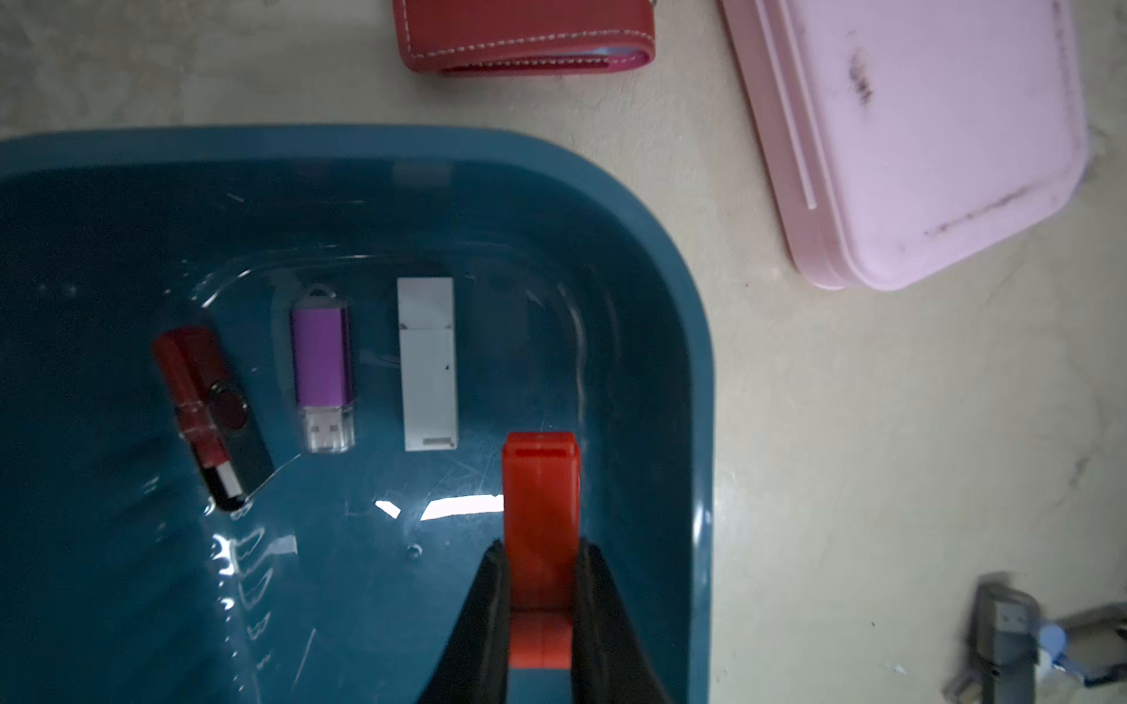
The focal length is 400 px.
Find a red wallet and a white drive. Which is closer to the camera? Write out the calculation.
Red wallet: pixel (525, 35), depth ≈ 11.2 cm
White drive: pixel (427, 365), depth ≈ 13.4 cm
Comparison: 11.2 < 13.4
Closer: red wallet
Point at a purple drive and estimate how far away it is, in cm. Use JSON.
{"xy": [321, 360], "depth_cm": 12.9}
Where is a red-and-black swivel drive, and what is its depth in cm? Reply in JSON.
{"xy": [208, 402], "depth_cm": 12.2}
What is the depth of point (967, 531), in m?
0.177
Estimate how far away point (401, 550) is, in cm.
14.8
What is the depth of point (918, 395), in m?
0.163
